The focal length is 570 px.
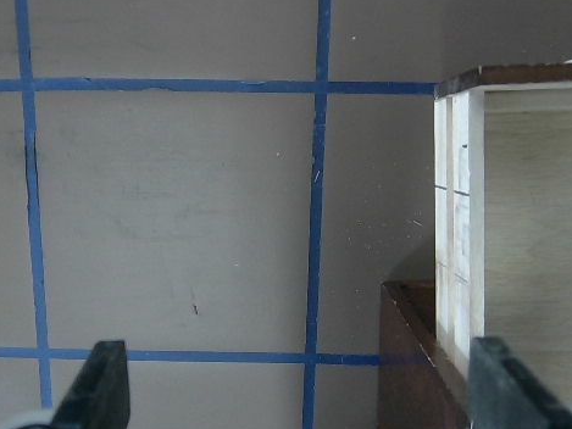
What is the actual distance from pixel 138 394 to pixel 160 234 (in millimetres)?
151

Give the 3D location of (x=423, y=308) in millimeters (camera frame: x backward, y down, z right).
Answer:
(-436, 71, 104)

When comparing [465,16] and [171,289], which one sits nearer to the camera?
[465,16]

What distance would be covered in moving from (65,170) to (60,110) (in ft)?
0.16

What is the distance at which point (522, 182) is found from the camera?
14.21 inches

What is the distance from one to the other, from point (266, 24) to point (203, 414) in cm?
34.6

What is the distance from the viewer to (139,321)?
1.636 ft

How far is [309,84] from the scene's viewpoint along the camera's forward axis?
0.46m

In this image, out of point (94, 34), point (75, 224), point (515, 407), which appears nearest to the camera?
point (515, 407)

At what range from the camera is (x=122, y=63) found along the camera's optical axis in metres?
0.45

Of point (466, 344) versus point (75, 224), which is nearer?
point (466, 344)

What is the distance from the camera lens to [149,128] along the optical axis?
0.46 meters

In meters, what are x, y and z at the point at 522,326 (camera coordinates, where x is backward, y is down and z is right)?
(-0.373, 0.071, 0.151)

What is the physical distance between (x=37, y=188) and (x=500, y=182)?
0.36 meters

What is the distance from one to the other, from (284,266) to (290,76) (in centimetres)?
16.0

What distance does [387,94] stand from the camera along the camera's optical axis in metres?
0.47

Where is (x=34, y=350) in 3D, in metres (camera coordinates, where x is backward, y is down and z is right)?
(-0.502, 0.122, -0.225)

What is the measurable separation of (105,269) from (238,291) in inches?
4.60

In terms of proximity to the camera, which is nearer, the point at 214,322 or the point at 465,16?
the point at 465,16

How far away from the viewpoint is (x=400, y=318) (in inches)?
16.87

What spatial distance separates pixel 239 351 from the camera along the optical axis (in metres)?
0.51

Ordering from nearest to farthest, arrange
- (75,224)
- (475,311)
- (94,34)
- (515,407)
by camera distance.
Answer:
(515,407) → (475,311) → (94,34) → (75,224)

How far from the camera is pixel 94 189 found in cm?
47.3
